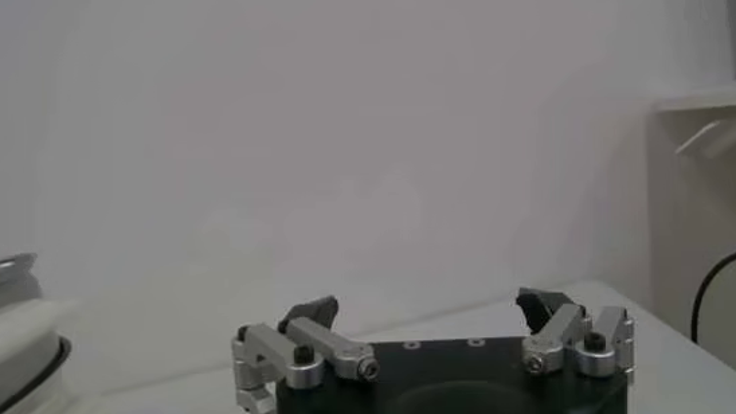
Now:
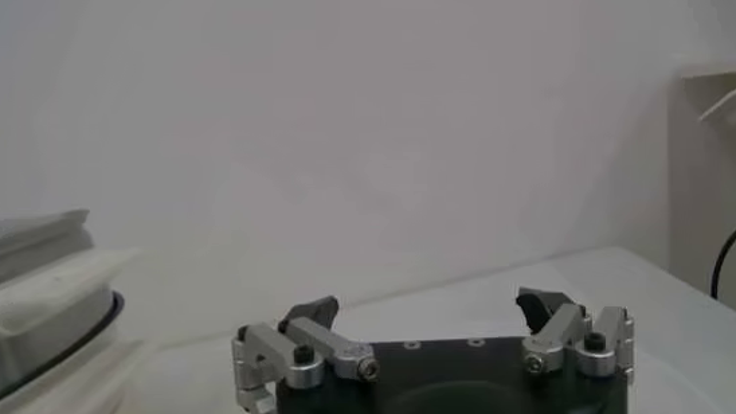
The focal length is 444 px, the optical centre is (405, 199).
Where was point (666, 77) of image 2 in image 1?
[642, 111]
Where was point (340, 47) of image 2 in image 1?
[314, 82]
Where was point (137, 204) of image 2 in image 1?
[106, 239]
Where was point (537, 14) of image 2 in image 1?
[512, 49]
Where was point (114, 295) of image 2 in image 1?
[61, 341]
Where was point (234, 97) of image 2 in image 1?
[206, 131]
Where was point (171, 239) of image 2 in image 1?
[140, 275]
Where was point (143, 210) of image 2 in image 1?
[111, 245]
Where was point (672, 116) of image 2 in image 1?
[649, 149]
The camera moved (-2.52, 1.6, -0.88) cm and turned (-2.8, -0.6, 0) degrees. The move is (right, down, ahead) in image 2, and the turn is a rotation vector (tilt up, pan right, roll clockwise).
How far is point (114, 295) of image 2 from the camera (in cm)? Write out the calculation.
Same point in image 1: (61, 341)
Lens distortion: small
Corrected for the turn = (61, 341) rotated by (2.8, 0.6, 0) degrees = (73, 316)
Shift in x = 73 - 114 = -41 px
Pixels from centre = 73 - 405 = -332 px
Depth = (focal length · move right - pixels from centre · move ahead) / shift = (444 · (-2.52) - (-332) · (-0.88)) / (-41) = (-1118.88 - 292.16) / (-41) = -1411.04 / (-41) = 34.4 cm
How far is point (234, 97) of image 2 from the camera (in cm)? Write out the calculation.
Same point in image 1: (206, 131)
Lens distortion: small
Corrected for the turn = (206, 131) rotated by (2.8, 0.6, 0) degrees = (210, 109)
Shift in x = 210 - 234 = -24 px
Pixels from centre = 210 - 405 = -195 px
Depth = (focal length · move right - pixels from centre · move ahead) / shift = (444 · (-2.52) - (-195) · (-0.88)) / (-24) = (-1118.88 - 171.6) / (-24) = -1290.48 / (-24) = 53.8 cm
